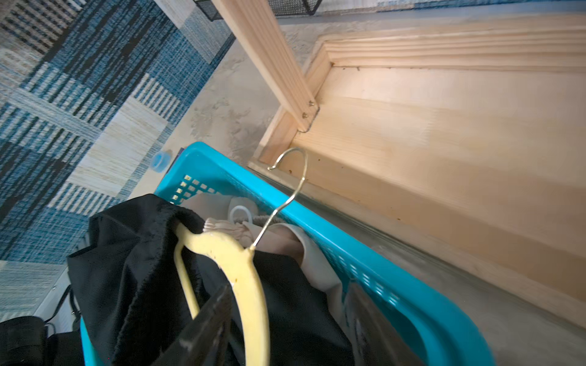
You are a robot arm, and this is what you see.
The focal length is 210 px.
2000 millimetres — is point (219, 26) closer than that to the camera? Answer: yep
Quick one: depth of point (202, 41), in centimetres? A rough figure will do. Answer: 61 centimetres
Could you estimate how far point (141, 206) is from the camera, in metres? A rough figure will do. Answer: 0.26 metres
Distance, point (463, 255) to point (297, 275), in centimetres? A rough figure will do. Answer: 13 centimetres
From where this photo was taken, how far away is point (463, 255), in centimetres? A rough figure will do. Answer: 16 centimetres
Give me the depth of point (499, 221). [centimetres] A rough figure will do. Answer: 19 centimetres
